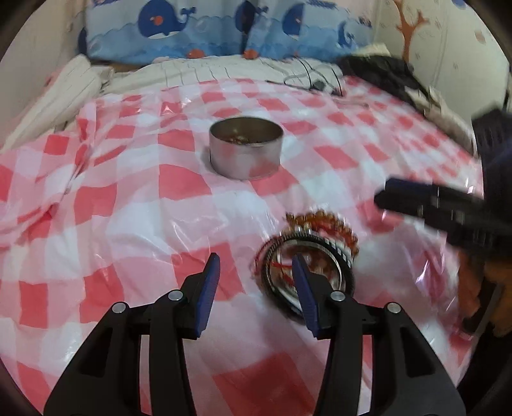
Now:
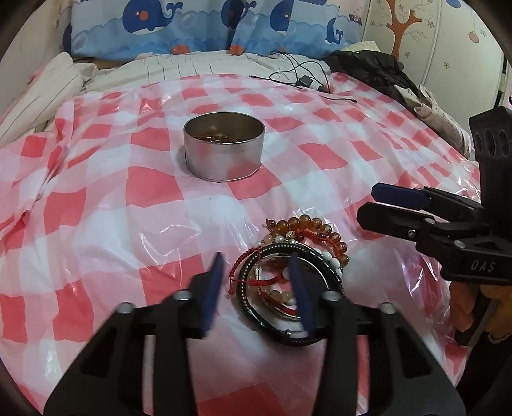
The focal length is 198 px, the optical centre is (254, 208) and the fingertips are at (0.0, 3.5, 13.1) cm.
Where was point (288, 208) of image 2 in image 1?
[305, 203]
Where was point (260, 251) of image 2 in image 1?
[281, 240]
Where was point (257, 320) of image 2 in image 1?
[280, 297]
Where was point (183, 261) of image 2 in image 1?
[212, 248]
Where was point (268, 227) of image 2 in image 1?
[287, 219]
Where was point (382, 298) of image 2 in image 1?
[390, 286]
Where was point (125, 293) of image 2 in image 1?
[156, 276]
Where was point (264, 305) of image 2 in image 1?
[285, 286]
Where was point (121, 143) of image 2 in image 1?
[148, 143]
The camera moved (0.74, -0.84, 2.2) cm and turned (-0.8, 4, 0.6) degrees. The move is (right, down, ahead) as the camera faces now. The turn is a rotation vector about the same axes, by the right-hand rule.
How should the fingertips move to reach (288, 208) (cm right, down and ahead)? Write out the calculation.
Match in image 1: (305, 203)
Lens distortion: small
Corrected for the turn = (305, 203) rotated by (0.8, -4, -0.6) degrees = (290, 200)
Shift in y = 200 - 208 = -8 px, too small to triangulate
Depth ≈ 19.7 cm
Right of the camera = (x - centre x) * depth / focal length = (288 - 254) * 19.7 / 198 = 3.4 cm
Down from the camera = (y - centre y) * depth / focal length = (208 - 208) * 19.7 / 198 = 0.0 cm
From the fingertips = (right, down, depth) - fingertips = (3.4, 0.0, 19.7) - (0.0, 3.5, 13.1) = (3.4, -3.5, 6.6) cm
Would closing now pinch that exact spot? no
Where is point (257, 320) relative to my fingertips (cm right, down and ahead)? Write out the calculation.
Match in image 1: (280, 297)
Lens distortion: too large to triangulate
Depth ≈ 11.1 cm
Right of the camera ≈ 0.2 cm
Down from the camera ≈ 7.1 cm
From the fingertips = (right, down, depth) - fingertips = (0.2, 7.1, 11.1) - (0.0, 3.5, 13.1) = (0.2, 3.6, -2.0) cm
Would closing now pinch that exact spot? no
